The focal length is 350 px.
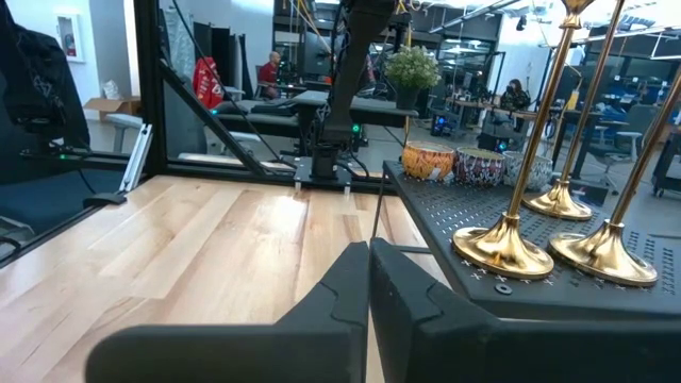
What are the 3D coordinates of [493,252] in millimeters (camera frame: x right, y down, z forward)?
(102, 40, 231)

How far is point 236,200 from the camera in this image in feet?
2.132

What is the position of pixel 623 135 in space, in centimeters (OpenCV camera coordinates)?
(305.9, -62.2, 370.4)

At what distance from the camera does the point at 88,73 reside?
295.9 cm

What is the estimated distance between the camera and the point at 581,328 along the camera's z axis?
35 millimetres

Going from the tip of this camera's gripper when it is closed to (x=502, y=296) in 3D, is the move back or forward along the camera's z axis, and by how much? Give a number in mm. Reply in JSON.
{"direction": "forward", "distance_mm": 87}

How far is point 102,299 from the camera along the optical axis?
1.172 ft

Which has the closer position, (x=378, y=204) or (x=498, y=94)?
(x=378, y=204)

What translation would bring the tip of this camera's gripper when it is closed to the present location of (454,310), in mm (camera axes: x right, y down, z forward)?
(10, 3, -46)

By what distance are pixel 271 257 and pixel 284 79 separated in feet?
10.081

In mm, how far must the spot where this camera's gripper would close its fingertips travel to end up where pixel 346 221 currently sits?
500

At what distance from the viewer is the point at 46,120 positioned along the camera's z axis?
72.4 cm

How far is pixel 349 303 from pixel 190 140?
85.7cm

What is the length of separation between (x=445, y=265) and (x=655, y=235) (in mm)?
232

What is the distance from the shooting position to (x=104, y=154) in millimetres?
768

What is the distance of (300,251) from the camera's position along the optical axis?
494 millimetres

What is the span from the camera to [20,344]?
0.295 m

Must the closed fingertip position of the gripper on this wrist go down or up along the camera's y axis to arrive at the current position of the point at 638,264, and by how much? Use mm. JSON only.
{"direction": "down", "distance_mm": 33}

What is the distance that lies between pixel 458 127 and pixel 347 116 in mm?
3541

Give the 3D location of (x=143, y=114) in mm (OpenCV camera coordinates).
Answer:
(-405, -161, 703)

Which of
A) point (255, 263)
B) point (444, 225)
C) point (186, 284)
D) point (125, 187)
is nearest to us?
point (444, 225)

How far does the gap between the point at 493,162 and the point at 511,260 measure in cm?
22.7

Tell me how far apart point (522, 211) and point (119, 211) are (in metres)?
0.589

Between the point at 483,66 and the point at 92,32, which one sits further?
the point at 483,66

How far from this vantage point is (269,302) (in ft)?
1.248

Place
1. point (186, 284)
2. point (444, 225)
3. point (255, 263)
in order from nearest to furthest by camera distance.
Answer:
point (444, 225) → point (186, 284) → point (255, 263)
